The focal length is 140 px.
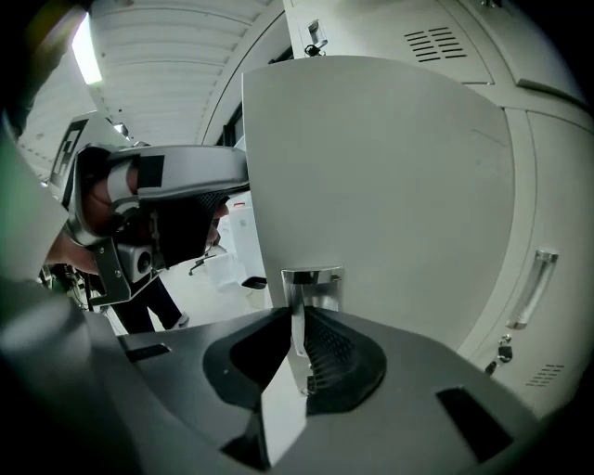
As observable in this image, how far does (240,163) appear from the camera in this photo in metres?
0.079

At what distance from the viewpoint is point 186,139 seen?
251.4 cm

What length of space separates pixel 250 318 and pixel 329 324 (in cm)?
5.1

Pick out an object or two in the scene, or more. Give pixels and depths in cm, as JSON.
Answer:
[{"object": "metal latch plate", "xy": [314, 277], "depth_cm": 9.7}]

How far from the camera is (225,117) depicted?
1.930 m

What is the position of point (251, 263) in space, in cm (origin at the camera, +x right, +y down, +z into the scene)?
(-46.2, 24.1, 133.0)

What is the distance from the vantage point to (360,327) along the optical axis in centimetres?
6.9

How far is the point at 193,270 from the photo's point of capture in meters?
1.895

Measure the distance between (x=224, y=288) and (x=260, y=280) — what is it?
0.504 metres

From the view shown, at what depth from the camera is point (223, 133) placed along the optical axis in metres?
2.239

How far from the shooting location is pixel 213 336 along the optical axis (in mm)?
56

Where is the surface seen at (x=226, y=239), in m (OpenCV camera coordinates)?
(-0.730, 0.013, 1.350)

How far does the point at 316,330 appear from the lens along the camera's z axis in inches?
3.45

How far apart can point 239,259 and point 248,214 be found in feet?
1.407

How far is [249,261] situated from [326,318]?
1340mm
